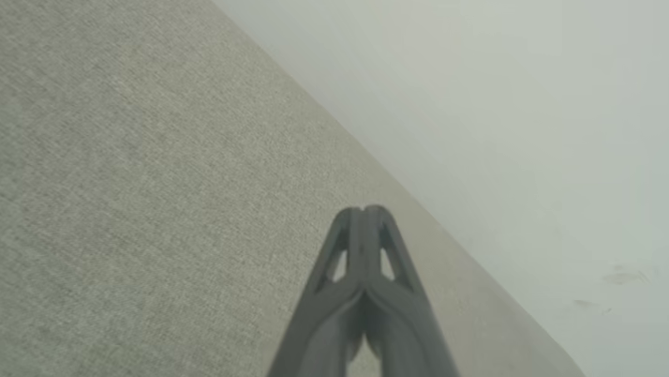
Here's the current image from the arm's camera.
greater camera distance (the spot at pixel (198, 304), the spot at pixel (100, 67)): the spot at pixel (100, 67)
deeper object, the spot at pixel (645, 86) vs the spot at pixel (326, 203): the spot at pixel (645, 86)
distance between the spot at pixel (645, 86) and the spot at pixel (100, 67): 65.0 cm
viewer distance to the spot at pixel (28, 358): 15.5 cm
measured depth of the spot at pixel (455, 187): 72.3 cm
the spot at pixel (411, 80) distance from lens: 63.1 cm
